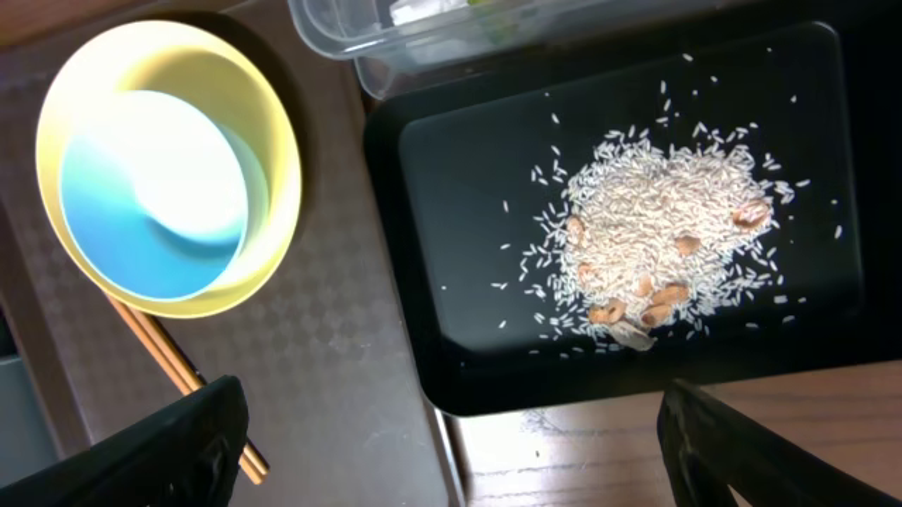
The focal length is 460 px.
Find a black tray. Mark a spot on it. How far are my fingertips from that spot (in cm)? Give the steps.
Where the fingertips would meet: at (445, 419), depth ≈ 9.5 cm
Black tray: at (458, 138), depth ≈ 27.7 cm
Forward = object depth - fingertip depth = 27.7 - 9.5 = 18.2 cm
Right of the fingertips ≈ 0.7 cm
Down from the fingertips ≈ -10.3 cm
Total distance = √(forward² + right² + down²) = √(18.2² + 0.7² + (-10.3)²) = 20.9 cm
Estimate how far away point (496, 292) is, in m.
0.290
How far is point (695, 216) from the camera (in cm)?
26.1
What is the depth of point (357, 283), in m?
0.303
